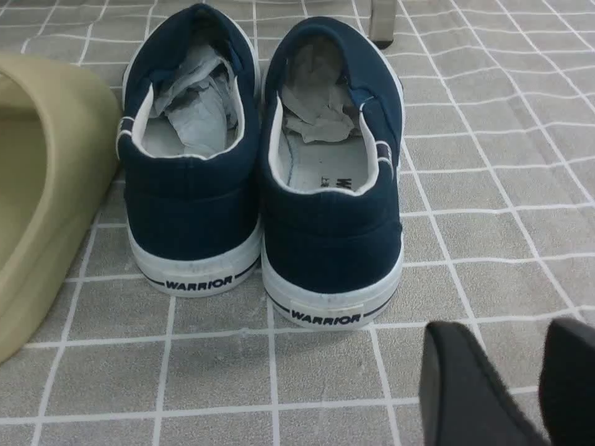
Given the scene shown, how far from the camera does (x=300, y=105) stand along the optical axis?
358mm

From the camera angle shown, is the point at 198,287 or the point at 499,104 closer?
the point at 198,287

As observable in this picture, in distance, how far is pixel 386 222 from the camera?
0.239 meters

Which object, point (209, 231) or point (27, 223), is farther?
point (27, 223)

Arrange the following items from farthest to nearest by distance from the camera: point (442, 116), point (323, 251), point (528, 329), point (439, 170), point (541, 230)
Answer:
point (442, 116)
point (439, 170)
point (541, 230)
point (528, 329)
point (323, 251)

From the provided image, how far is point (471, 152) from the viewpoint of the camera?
371mm

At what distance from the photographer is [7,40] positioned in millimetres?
483

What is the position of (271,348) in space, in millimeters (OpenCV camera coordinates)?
(-12, 58, 257)

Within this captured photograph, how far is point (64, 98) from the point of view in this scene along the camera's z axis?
12.23 inches

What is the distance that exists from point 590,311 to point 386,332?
100 mm

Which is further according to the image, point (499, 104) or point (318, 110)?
point (499, 104)

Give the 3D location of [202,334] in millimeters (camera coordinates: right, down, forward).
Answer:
(-45, 52, 263)

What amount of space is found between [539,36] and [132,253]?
0.396m

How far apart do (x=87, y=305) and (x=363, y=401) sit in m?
0.141

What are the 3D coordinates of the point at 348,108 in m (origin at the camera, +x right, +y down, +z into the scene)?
(0.030, -0.067, 0.334)

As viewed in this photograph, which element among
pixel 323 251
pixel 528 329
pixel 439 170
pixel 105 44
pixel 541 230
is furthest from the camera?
pixel 105 44

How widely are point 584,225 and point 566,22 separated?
0.279m

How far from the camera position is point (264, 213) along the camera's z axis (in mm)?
257

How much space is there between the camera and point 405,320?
0.270 m

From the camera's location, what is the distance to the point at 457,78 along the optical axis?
0.441m

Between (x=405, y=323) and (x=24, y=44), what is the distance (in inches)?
15.88

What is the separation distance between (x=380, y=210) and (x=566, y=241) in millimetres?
138

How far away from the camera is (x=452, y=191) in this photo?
1.119 ft
